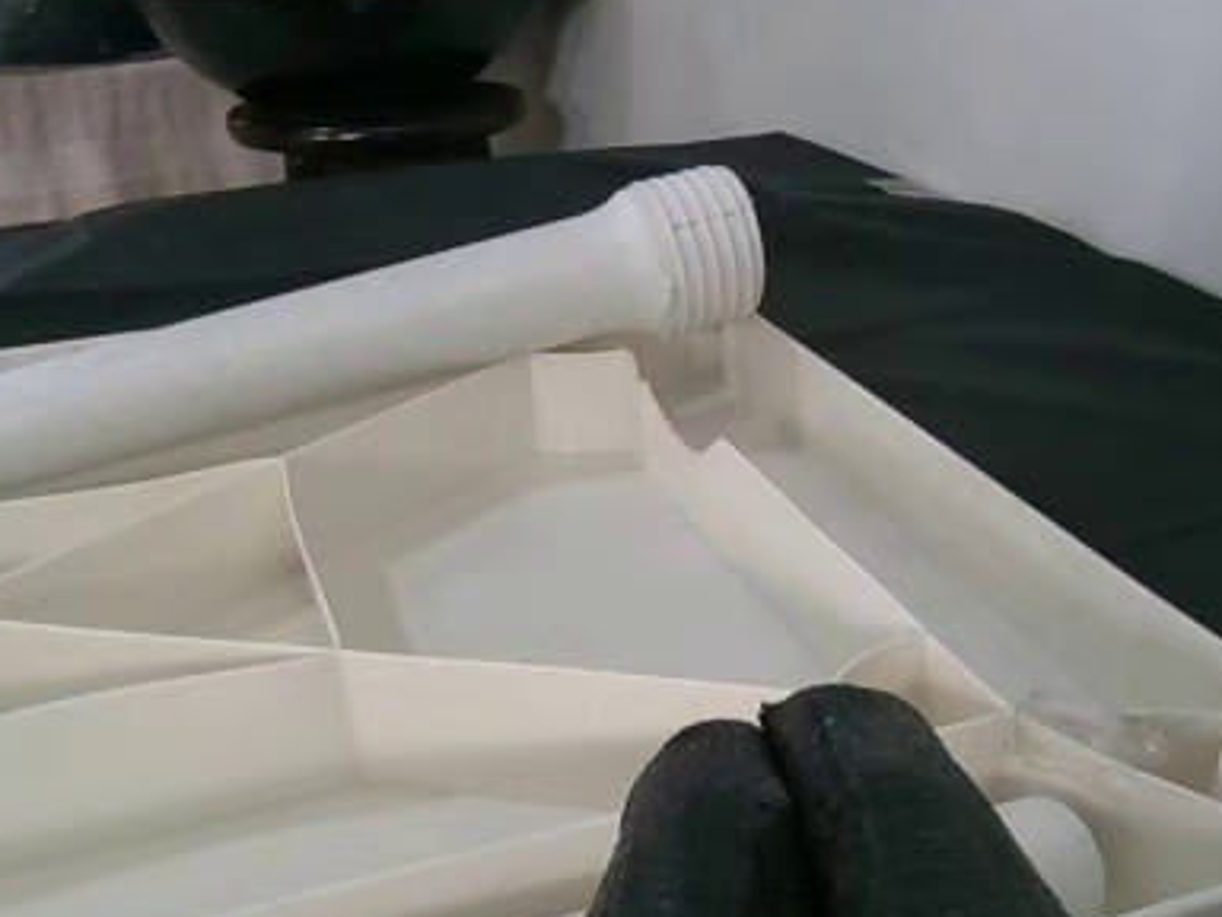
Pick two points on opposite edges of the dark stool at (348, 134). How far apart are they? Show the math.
Real span ~ 21.7 cm
Edges: (241, 144), (517, 120)
Span in pixels = sqrt((517 - 241)**2 + (144 - 120)**2) = 277 px
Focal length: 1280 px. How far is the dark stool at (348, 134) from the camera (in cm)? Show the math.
Depth = focal length * real span / span in pixels = 1280 * 21.7 / 277 = 100.3 cm
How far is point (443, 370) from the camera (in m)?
0.378
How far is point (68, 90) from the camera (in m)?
1.125
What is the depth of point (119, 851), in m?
0.245
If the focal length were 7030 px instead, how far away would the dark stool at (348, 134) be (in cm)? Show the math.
Depth = focal length * real span / span in pixels = 7030 * 21.7 / 277 = 550.7 cm
